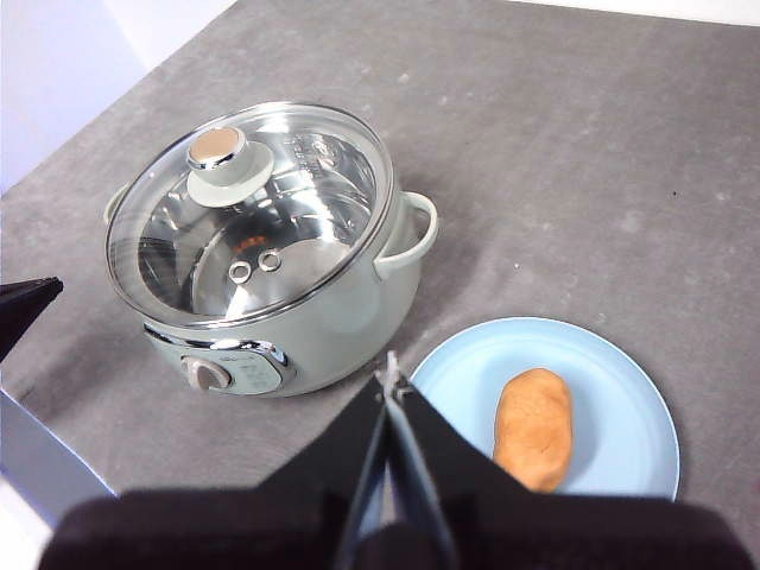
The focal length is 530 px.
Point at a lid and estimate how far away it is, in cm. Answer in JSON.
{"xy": [304, 178], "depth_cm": 52.5}
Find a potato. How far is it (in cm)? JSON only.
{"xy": [534, 412], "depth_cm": 36.3}
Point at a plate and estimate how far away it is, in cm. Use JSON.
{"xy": [624, 430], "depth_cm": 39.5}
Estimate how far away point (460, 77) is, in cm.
69.1
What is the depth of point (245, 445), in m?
0.458
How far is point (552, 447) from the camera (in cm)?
35.1
